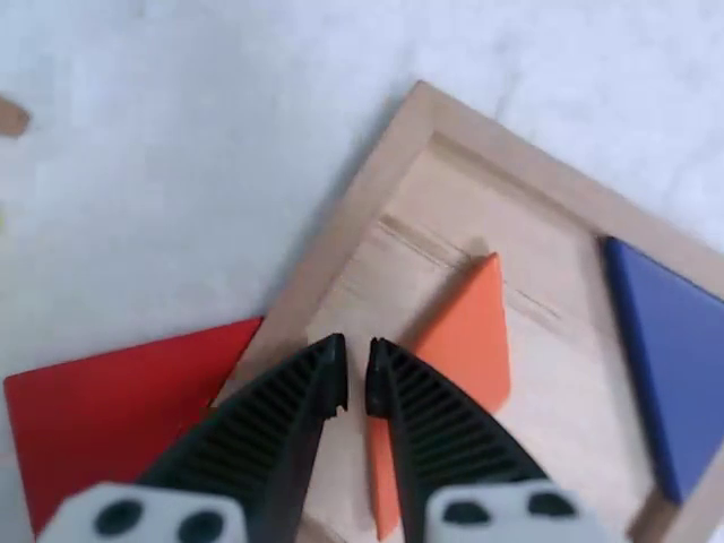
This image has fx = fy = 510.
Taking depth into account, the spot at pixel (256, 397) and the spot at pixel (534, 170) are 8.4 centimetres apart.
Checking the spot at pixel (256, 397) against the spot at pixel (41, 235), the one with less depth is the spot at pixel (256, 397).
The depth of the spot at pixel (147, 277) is 12.9 centimetres.
